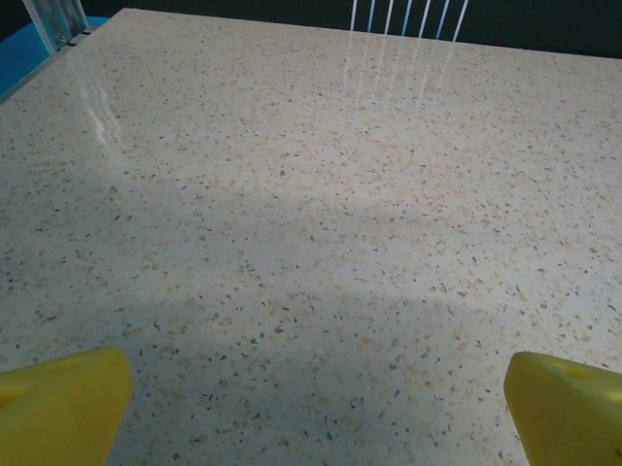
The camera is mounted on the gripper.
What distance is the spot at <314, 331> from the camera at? About 173 mm from the camera.
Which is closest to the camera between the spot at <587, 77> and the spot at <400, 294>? The spot at <400, 294>, by the look of it.
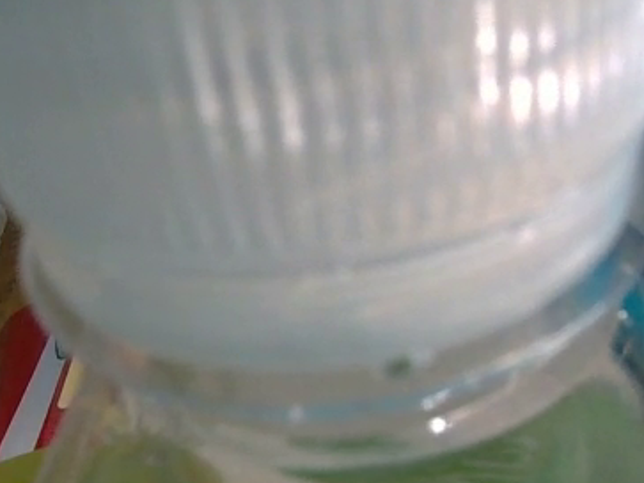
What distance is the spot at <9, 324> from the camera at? About 264 mm from the camera.
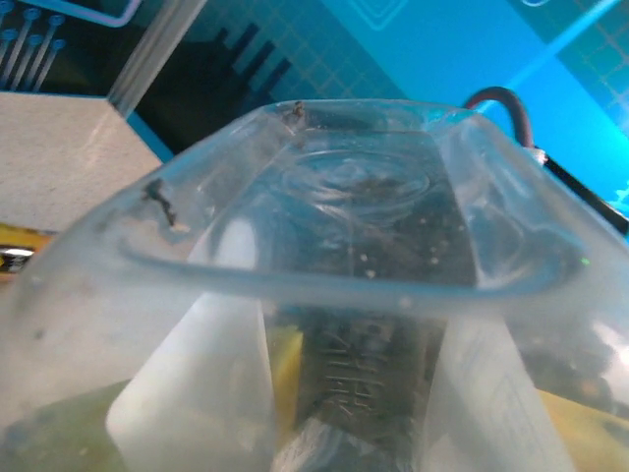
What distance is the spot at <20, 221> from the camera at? About 454 mm from the camera.
